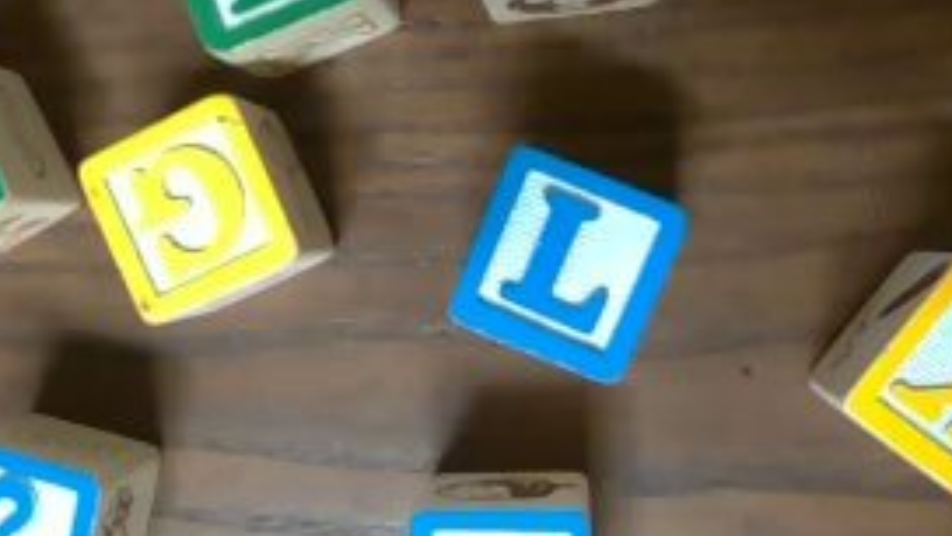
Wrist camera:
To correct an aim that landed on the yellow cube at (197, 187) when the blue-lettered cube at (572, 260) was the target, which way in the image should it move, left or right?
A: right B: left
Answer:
A
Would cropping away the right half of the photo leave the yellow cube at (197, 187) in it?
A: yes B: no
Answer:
A
